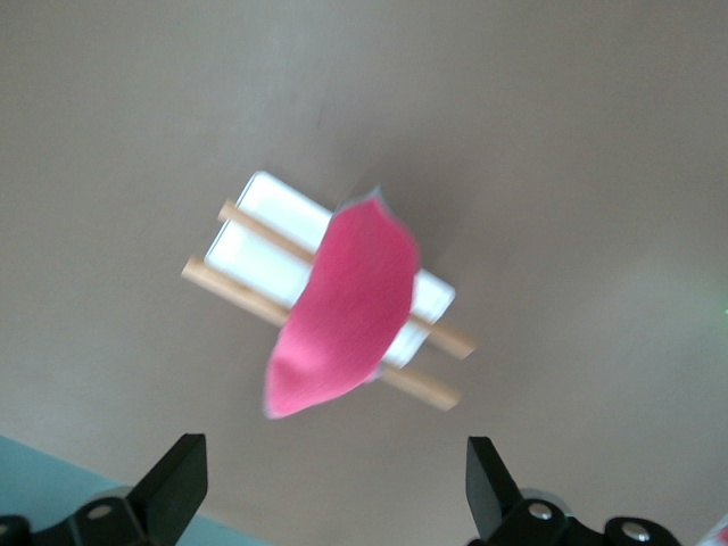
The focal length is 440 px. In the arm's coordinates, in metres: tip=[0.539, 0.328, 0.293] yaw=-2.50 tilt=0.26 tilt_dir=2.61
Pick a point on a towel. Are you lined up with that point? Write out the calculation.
Towel: at (347, 317)
Where the gripper would land: (329, 298)
Error right in the picture ≈ 0.011 m
Error up in the picture ≈ -0.013 m
Picture right, in the arm's axes = (cos(yaw), sin(yaw)) = (cos(-2.50), sin(-2.50)) = (-0.801, -0.598)
Picture up, in the arm's axes = (-sin(yaw), cos(yaw)) = (0.598, -0.801)
Move = error right · picture right + error up · picture up = 0.011 · (-0.801, -0.598) + (-0.013) · (0.598, -0.801) = (-0.017, 0.004) m
Goal = tip + move = (0.539, 0.328) + (-0.017, 0.004) = (0.522, 0.332) m
Distance to move = √((-0.017)² + 0.004²) = 0.017 m
Lined up (within 0.02 m)? 0.017 < 0.02, so yes
